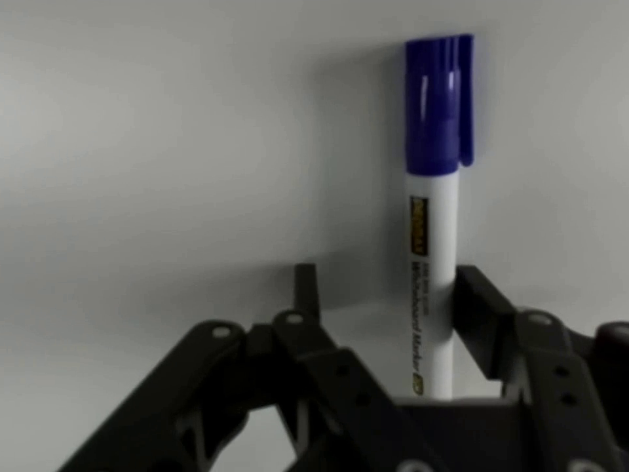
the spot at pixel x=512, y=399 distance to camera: 10 centimetres
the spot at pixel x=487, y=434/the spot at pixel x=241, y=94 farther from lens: The spot at pixel x=241, y=94
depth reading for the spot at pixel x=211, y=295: 18 centimetres
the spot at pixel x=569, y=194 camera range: 16 centimetres
